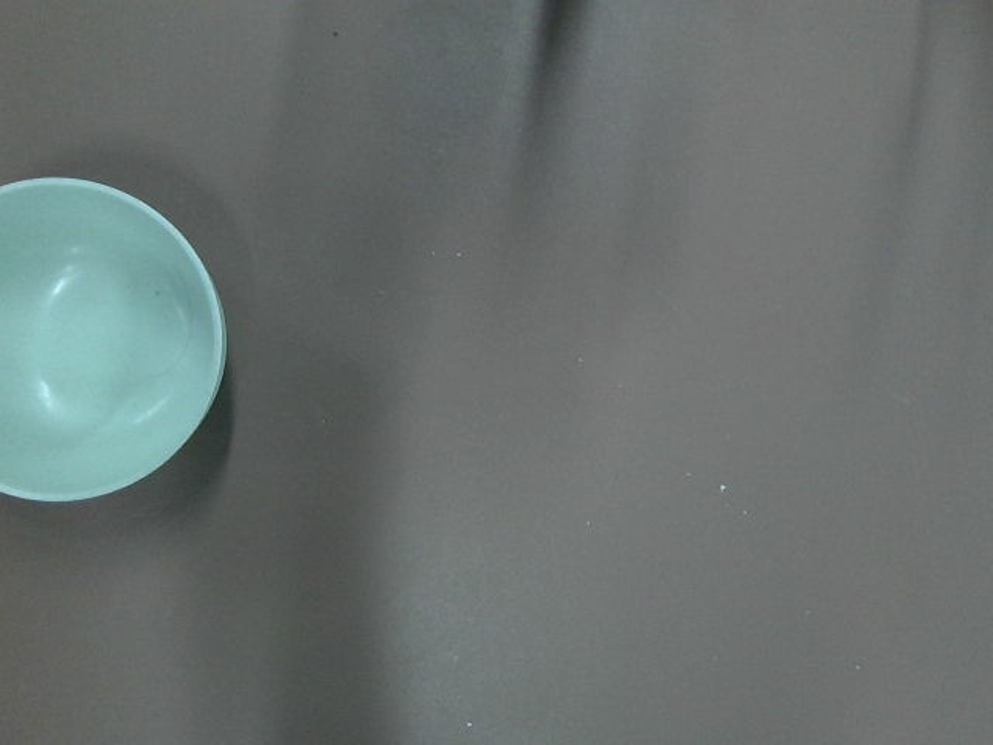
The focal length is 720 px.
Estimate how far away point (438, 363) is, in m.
0.367
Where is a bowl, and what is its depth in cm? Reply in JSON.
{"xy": [112, 318], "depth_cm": 35.2}
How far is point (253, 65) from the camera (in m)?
0.361
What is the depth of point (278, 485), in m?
0.361
